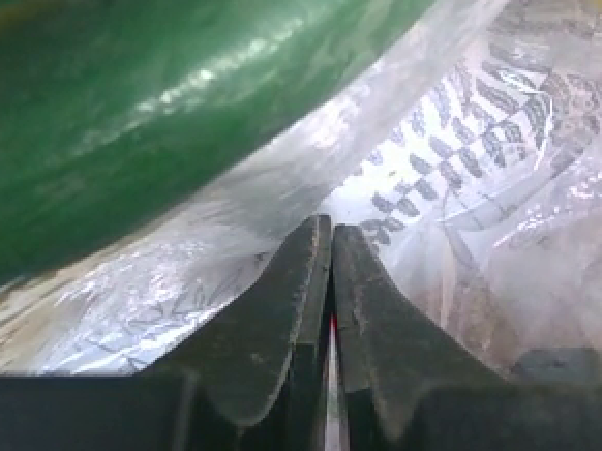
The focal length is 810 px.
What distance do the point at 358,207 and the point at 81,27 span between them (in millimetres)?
90

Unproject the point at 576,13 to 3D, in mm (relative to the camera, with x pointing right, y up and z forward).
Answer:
(52, 40, 147)

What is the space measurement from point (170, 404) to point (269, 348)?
55 millimetres

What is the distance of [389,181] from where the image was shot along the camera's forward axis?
0.525 ft

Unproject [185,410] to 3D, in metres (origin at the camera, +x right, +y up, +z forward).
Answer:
(-0.005, -0.007, 0.034)

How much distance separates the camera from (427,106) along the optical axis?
15.4cm

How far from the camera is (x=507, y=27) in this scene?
0.151 metres

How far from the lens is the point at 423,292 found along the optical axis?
0.572ft

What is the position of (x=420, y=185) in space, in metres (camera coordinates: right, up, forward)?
(0.024, 0.008, 0.163)

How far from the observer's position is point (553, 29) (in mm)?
152

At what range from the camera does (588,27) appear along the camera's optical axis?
151 millimetres

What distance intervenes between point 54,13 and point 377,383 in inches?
1.83

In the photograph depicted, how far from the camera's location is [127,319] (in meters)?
0.151

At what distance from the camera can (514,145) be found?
0.166 meters

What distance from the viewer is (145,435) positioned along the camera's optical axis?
1.31 inches
